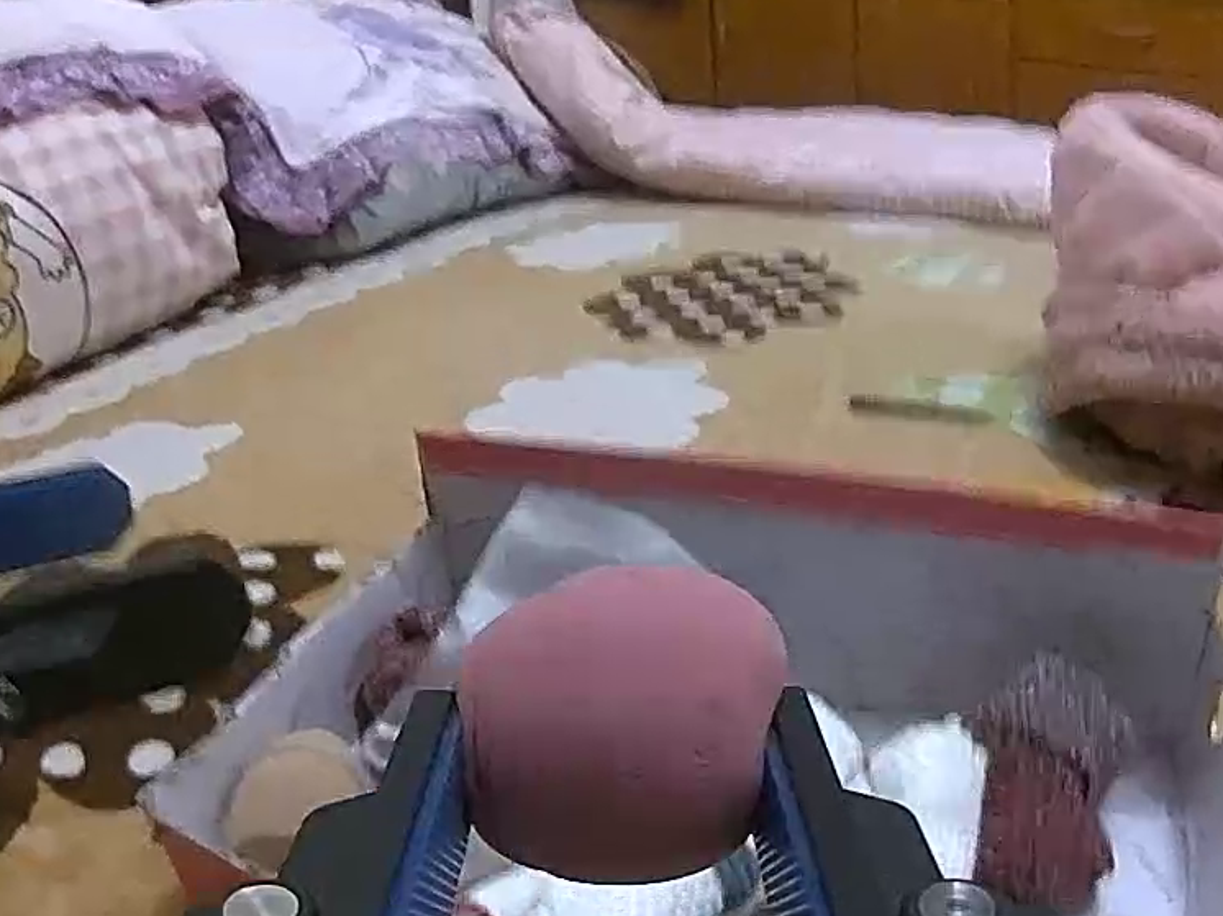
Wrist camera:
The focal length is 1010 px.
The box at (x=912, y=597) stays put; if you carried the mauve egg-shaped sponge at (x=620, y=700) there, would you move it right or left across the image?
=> right
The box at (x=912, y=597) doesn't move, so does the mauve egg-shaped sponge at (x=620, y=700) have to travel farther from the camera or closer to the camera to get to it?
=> farther
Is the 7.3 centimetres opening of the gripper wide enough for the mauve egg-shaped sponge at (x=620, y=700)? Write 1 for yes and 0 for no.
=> 1
